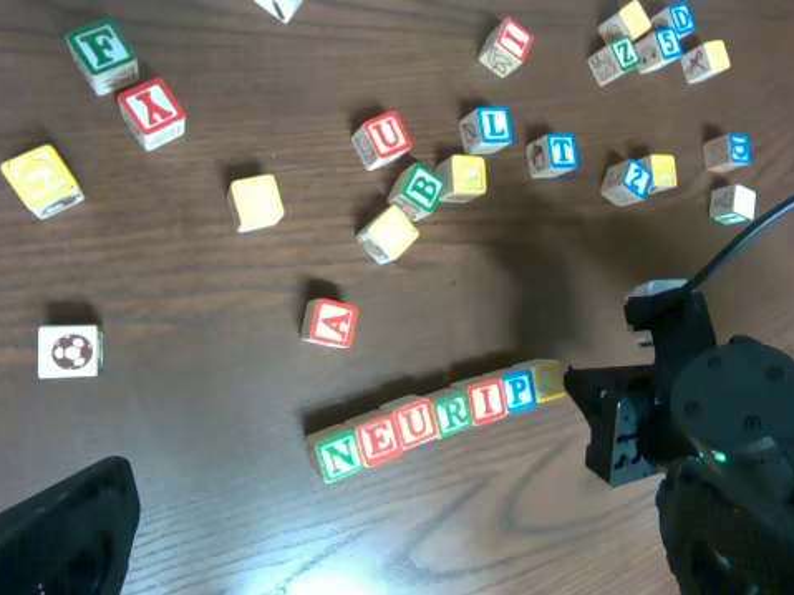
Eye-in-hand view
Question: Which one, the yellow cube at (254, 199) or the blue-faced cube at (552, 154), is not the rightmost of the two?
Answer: the yellow cube

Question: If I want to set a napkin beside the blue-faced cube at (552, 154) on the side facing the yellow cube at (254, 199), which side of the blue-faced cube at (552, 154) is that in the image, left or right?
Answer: left

